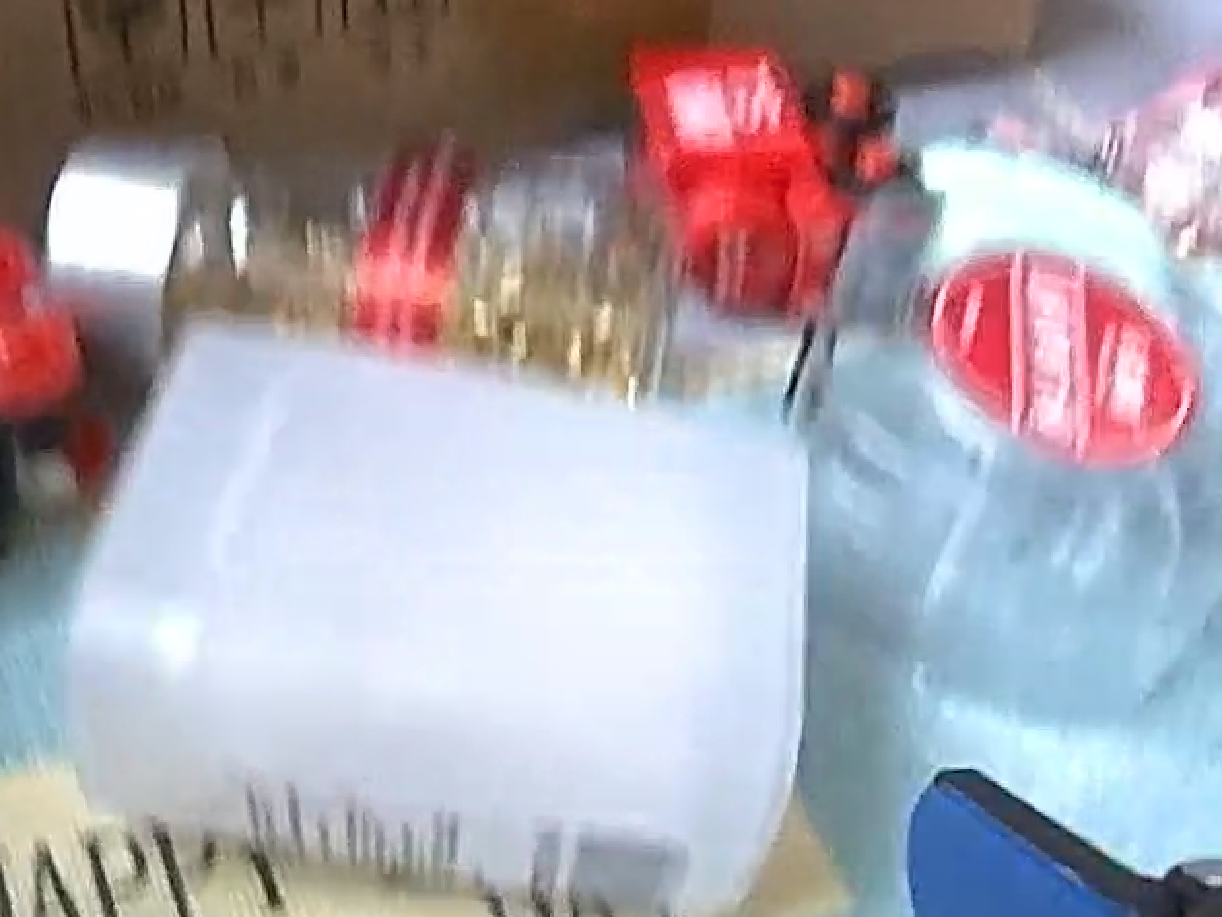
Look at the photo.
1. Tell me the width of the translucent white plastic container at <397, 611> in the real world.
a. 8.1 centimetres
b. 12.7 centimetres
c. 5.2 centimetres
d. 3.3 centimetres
a. 8.1 centimetres
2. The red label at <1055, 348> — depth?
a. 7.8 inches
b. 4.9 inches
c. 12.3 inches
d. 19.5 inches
a. 7.8 inches
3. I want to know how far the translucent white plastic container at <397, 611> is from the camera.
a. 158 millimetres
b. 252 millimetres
a. 158 millimetres
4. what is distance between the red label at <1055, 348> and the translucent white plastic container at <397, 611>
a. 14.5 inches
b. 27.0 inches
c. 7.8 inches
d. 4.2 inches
d. 4.2 inches
